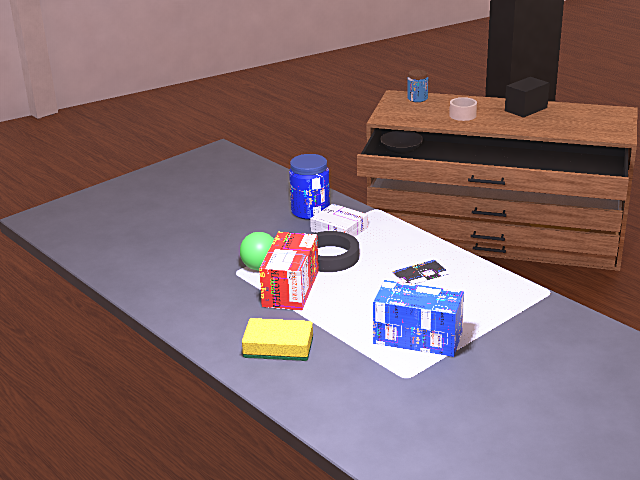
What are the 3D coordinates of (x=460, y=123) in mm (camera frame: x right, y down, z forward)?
(470, -389, 3380)

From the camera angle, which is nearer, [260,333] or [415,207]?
[260,333]

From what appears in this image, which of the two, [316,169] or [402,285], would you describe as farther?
[316,169]

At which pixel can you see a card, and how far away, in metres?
(421,272), 1.737 metres

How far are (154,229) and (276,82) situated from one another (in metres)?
3.279

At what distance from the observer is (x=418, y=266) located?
175.5 cm

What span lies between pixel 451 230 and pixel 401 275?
1710 millimetres

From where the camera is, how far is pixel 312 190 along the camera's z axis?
188.4 centimetres

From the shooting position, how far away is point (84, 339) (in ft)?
10.356

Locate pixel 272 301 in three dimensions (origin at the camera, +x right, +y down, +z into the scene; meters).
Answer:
(-0.077, 0.100, 1.648)

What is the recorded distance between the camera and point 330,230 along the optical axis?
1.845 meters

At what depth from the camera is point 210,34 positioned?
5.097 m

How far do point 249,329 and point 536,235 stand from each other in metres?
1.970

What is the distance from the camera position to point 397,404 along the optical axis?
143.0 centimetres

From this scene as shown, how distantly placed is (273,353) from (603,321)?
1.717ft

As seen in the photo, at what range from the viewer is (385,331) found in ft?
5.048

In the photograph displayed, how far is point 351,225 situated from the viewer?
1834 millimetres

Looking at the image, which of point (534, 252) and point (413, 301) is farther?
point (534, 252)
